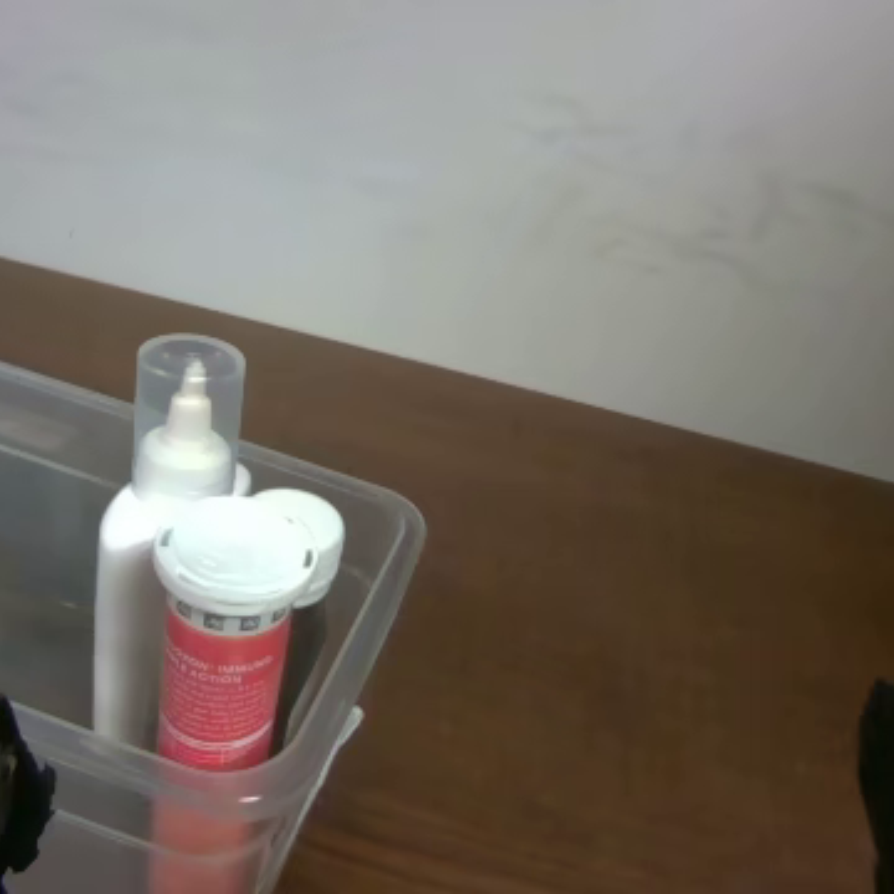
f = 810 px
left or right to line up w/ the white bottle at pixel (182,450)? For the white bottle at pixel (182,450), it's left.
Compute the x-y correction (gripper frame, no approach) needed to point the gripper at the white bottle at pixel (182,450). It's 66 mm left and 26 mm down in the gripper's frame.
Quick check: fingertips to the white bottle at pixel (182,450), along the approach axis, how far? Roughly 137 mm ahead of the tips.
